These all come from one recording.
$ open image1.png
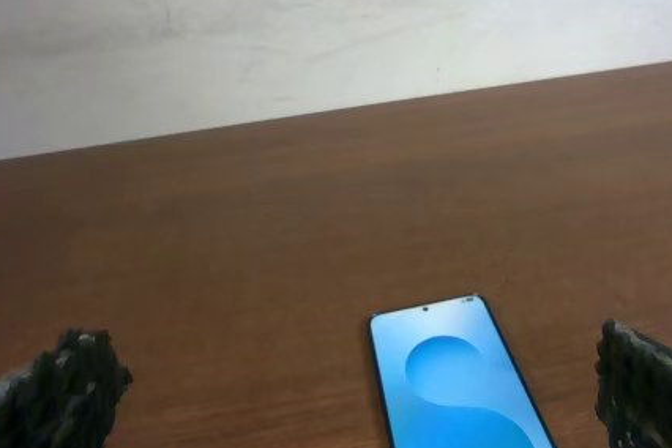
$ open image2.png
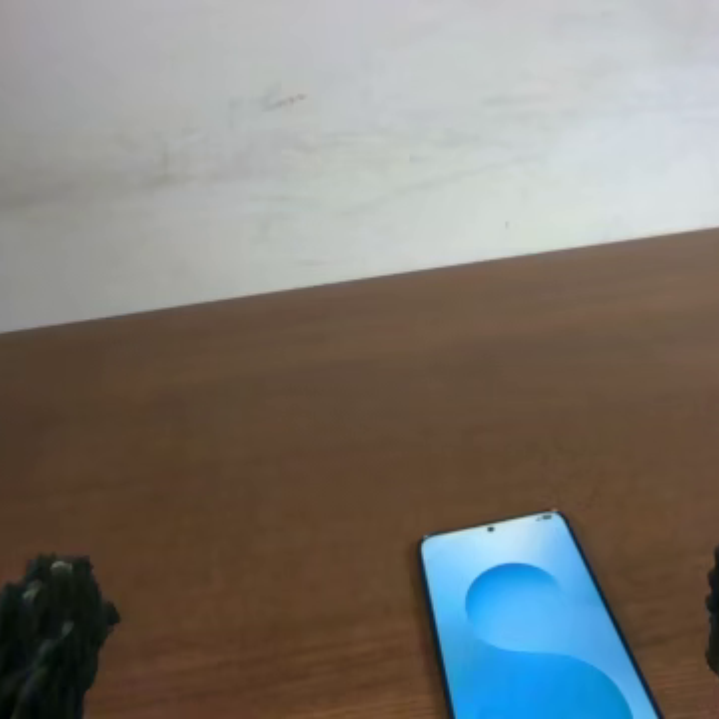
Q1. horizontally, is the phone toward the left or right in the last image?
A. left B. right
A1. B.

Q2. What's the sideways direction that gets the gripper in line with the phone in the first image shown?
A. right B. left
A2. A.

